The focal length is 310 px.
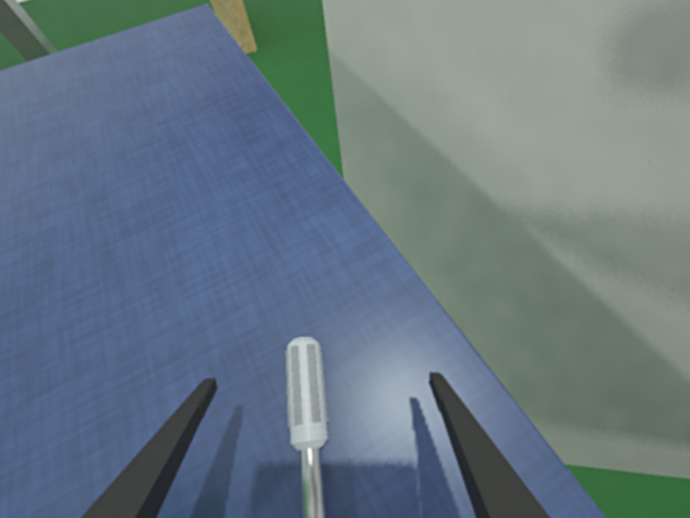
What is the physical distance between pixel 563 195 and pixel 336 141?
1.420 metres

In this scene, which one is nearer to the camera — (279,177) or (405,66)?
(279,177)

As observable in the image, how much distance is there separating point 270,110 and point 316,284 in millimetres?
192

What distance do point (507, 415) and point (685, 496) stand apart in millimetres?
1138

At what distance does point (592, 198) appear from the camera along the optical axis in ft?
0.853

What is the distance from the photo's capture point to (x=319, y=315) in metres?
0.190

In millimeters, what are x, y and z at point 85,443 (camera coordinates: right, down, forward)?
(-137, 97, 165)

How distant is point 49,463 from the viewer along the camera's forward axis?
16.1cm

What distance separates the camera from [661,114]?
19.6cm

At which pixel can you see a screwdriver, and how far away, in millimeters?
(307, 421), 145 millimeters

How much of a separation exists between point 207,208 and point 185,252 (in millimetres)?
40

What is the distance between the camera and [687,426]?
0.914 feet

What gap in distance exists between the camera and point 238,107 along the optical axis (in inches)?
11.95

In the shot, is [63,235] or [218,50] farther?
[218,50]

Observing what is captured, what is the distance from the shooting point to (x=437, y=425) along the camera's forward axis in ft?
0.511

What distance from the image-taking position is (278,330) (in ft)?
0.614

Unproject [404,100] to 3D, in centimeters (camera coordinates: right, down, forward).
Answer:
(8.2, -21.8, 43.3)
